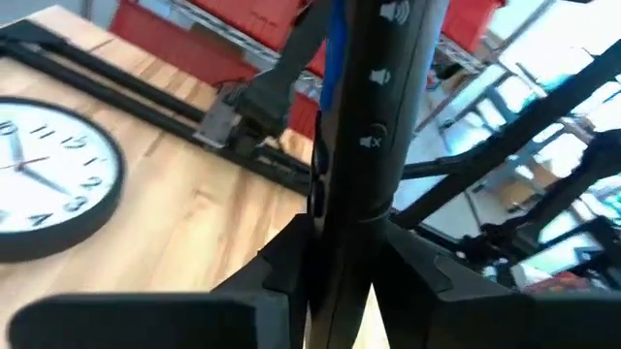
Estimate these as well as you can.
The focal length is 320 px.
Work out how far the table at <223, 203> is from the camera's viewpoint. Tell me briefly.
Approximately 523 millimetres.
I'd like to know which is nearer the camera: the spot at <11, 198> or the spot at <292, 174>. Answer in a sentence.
The spot at <11, 198> is closer.
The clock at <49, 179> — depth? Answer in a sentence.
The depth is 380 millimetres.
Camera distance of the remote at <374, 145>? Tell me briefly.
Close to 68 millimetres.
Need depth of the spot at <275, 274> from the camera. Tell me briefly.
Maybe 65 millimetres.
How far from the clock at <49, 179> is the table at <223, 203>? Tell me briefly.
About 229 millimetres apart.
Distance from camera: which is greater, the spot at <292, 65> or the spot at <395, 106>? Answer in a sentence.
The spot at <292, 65> is farther.
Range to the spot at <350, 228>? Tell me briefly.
Approximately 77 millimetres.
